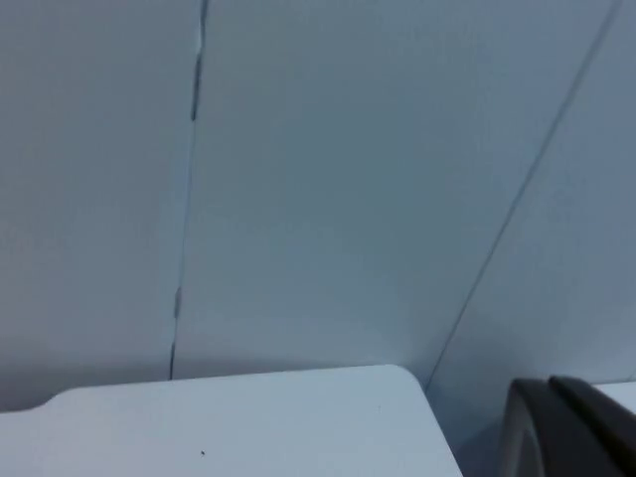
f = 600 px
**Question:** Give the 3D distance separating point column 465, row 183 and the partition wall at column 348, row 179. [cm] Round it.
**Answer:** Around 14 centimetres

**Question:** Compute the depth of the partition wall at column 348, row 179 in camera coordinates. [cm] Round it.
**Answer:** Around 66 centimetres

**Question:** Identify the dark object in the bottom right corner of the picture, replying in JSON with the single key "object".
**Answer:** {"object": "gripper"}

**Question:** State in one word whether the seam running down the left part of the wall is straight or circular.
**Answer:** Straight

**Question:** How much distance separates the camera from point column 408, row 182, in cm? Round it.
**Answer:** Around 68 centimetres

**Question:** In this picture, how far from the camera is point column 597, row 128, in cm? Round it.
**Answer:** Around 67 centimetres

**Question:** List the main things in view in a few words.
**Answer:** Grey wall panels, white flat surfaces, dark gripper part

